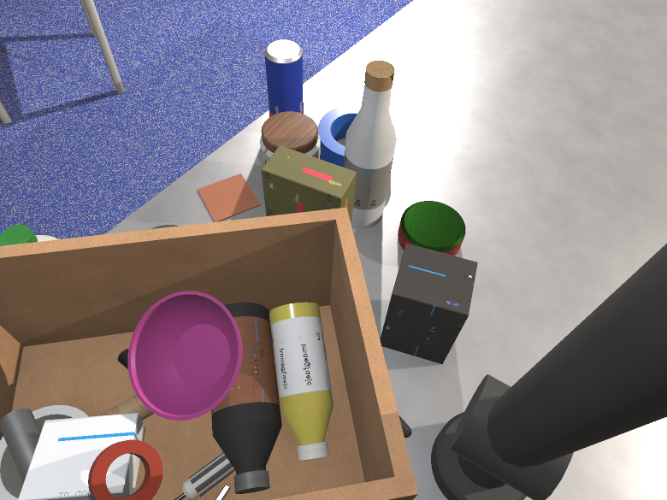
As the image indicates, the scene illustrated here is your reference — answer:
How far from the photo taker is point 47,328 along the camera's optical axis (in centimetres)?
55.6

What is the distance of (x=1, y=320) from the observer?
527 mm

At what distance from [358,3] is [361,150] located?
1901 mm

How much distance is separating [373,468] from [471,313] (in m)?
0.254

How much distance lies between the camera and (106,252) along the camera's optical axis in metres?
0.469

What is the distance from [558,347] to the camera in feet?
0.926

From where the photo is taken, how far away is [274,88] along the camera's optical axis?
73.1cm

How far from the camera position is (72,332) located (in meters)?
0.571

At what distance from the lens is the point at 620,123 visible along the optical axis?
2.784 ft

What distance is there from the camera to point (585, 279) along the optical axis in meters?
0.665

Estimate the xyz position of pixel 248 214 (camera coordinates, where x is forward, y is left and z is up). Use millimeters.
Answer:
(706, 118, 50)

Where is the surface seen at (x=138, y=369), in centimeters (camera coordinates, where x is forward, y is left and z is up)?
(45.5, 17.4, -10.7)

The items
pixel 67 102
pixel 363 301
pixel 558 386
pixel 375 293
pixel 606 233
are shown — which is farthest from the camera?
pixel 67 102

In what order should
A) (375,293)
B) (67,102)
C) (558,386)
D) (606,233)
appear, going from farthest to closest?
(67,102)
(606,233)
(375,293)
(558,386)

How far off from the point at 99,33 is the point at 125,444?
63.31 inches

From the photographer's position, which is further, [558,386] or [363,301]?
[363,301]

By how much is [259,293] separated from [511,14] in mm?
825

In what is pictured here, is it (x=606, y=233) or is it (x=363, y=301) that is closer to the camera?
(x=363, y=301)

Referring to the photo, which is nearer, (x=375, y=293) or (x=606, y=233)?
(x=375, y=293)

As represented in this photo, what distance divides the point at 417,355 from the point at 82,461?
35.1 cm

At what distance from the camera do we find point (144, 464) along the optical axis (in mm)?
408

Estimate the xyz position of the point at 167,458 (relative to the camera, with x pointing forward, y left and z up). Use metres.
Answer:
(0.515, 0.168, -0.211)

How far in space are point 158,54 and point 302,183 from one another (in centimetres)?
172.2
